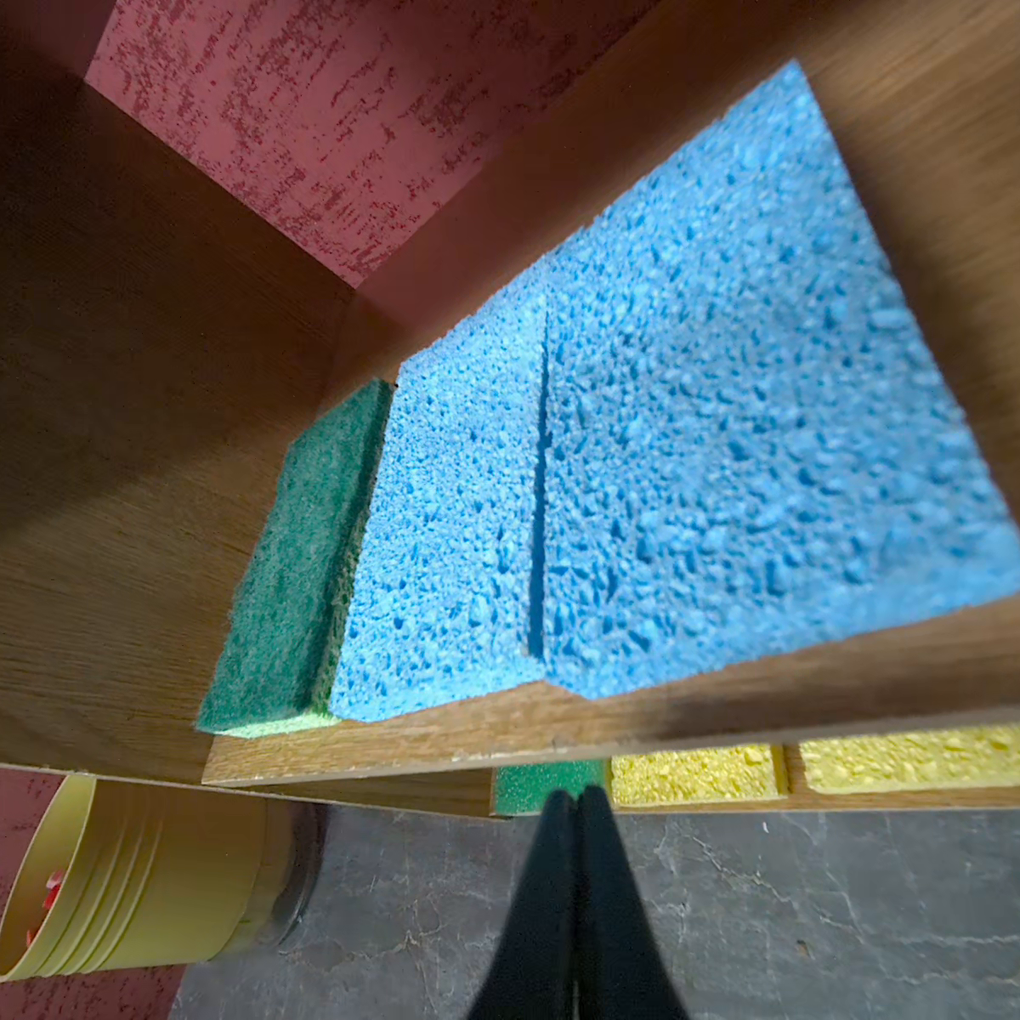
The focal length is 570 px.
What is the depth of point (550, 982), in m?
0.059
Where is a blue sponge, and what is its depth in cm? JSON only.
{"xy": [773, 512], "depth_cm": 8.8}
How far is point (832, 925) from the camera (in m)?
0.215
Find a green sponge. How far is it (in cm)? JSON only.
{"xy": [274, 671], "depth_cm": 17.2}
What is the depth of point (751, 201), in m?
0.118
